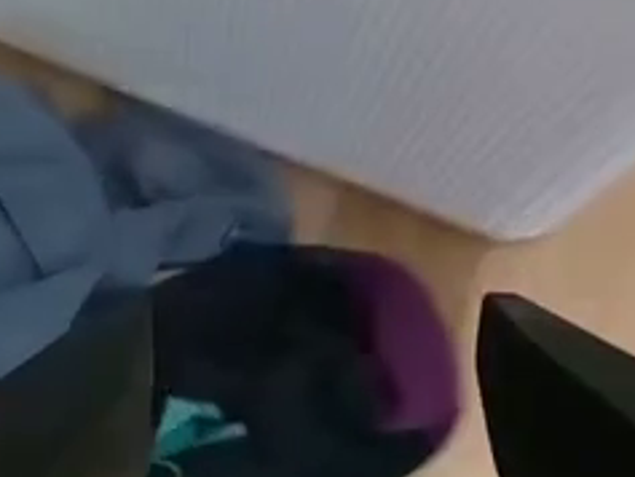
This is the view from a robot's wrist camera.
Is the gap between the camera and point x=539, y=151 smaller than 50 centimetres? (yes/no) yes
How far is point x=124, y=320 from where the picture was taken? A rough figure will do. Write numbers in words. nine centimetres
How far are point x=550, y=274 and point x=539, y=151 from each other? A rough figure will do. Write numbers in words. six centimetres
Can you tell me which is farther away, point x=550, y=274 or point x=322, y=416? point x=550, y=274
Estimate how far from the lens point x=54, y=333 is. A rough figure will do. Write numbers in words. twenty-two centimetres
